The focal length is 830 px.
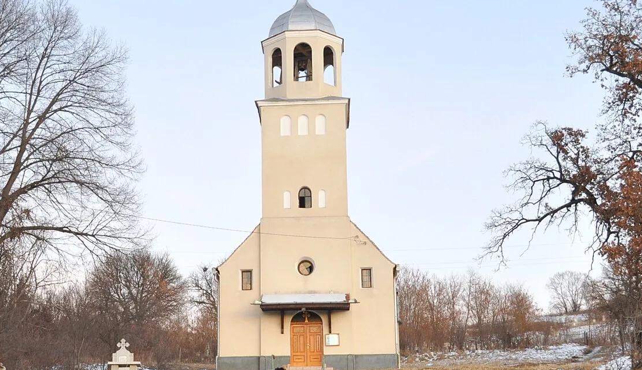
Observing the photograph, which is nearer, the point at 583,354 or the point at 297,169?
the point at 297,169

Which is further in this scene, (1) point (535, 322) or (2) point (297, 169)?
(1) point (535, 322)

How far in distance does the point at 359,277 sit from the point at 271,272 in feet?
10.7

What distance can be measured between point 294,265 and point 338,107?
6.18 m

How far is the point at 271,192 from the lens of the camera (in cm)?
3121

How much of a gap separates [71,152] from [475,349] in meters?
38.5

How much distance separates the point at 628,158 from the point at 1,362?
27.5 m

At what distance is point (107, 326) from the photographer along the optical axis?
61.0 meters

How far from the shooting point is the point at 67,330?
179 ft

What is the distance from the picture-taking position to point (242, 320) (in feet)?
98.9

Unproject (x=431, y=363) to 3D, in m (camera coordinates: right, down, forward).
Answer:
(6.63, 10.78, 49.74)

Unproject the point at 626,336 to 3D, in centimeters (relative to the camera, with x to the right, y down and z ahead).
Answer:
(1179, 585, 3220)

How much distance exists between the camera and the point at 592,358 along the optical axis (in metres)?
45.5

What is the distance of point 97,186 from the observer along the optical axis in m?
29.1

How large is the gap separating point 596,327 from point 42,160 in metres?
48.1

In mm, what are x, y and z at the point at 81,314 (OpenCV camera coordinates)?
(-17226, 9296, 58735)

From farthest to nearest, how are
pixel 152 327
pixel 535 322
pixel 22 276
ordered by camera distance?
1. pixel 535 322
2. pixel 152 327
3. pixel 22 276

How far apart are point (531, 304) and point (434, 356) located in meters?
28.0

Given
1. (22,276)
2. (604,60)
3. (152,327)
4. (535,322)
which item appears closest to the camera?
(604,60)

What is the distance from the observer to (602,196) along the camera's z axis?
2790 centimetres

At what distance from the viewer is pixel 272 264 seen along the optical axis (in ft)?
99.9

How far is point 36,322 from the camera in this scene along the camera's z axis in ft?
153

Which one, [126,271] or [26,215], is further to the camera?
[126,271]
